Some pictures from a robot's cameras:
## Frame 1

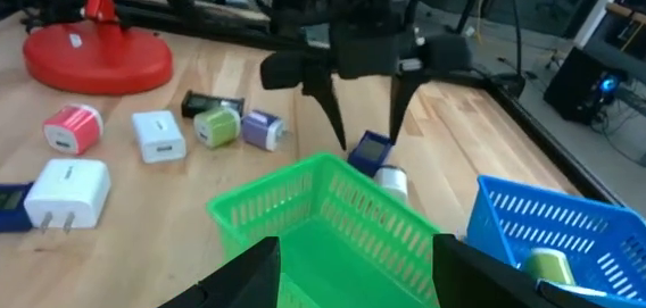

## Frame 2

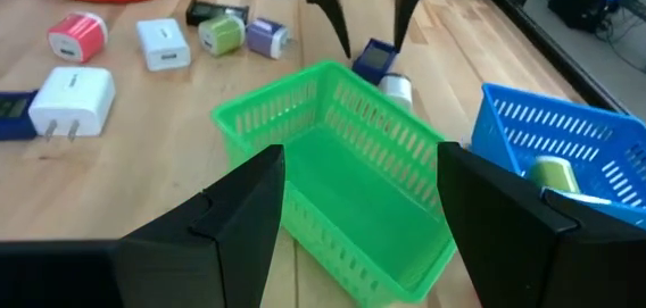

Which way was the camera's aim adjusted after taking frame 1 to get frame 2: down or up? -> Down.
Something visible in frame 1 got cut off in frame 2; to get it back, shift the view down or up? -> Up.
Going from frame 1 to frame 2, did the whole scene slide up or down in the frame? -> Up.
